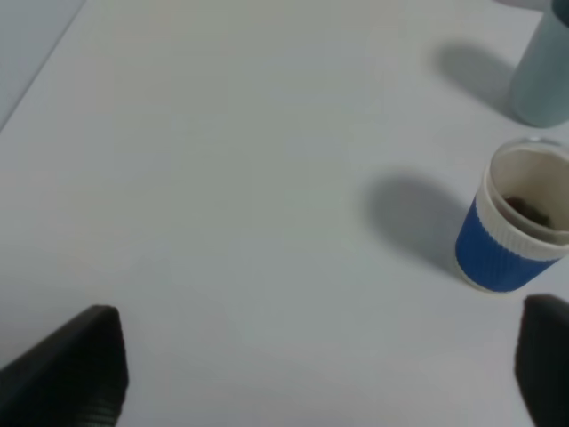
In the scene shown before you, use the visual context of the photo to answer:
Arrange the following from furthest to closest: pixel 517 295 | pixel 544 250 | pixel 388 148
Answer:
pixel 388 148 → pixel 517 295 → pixel 544 250

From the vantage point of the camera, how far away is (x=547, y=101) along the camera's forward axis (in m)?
0.437

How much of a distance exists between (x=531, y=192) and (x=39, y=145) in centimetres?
36.0

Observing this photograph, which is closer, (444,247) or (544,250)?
(544,250)

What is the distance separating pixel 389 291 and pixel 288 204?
3.89 inches

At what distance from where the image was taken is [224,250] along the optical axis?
1.225 ft

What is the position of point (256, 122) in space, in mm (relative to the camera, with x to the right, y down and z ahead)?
(-23, -75, 460)

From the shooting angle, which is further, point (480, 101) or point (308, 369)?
point (480, 101)

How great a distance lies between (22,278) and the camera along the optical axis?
13.82 inches

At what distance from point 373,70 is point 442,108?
7.6 cm

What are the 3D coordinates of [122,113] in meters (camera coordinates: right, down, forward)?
(-0.136, -0.081, 0.457)

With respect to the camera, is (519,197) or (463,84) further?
(463,84)

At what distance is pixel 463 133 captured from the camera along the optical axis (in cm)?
46.4

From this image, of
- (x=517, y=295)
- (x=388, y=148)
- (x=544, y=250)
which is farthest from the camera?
(x=388, y=148)

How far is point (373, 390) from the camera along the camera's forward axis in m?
0.316

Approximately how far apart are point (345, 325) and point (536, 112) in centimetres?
25.3

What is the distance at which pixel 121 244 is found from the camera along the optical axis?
0.373 m

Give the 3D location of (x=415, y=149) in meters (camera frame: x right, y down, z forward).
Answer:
(0.109, -0.050, 0.448)

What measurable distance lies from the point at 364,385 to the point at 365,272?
79mm

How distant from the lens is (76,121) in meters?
0.448

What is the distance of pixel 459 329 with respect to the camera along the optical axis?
0.345 meters

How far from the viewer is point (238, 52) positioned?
521 millimetres

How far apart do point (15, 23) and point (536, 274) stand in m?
0.431
